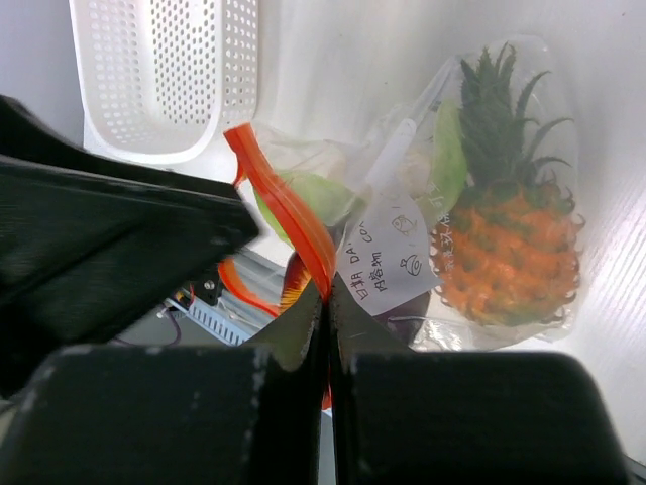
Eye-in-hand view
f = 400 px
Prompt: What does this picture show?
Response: A dark gripper is at a clear plastic bag with an orange strip along its edge and a printed pineapple on it, with a white perforated basket nearby.

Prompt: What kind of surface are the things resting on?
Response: A pale, whitish surface

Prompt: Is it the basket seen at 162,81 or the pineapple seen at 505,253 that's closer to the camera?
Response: The pineapple

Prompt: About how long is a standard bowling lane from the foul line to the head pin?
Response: It is 60 feet, or about 18.3 metres.

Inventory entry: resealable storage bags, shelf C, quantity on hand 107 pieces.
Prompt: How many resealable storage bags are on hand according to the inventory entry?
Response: There are 107 pieces on hand.

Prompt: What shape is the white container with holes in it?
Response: Rectangular with rounded corners

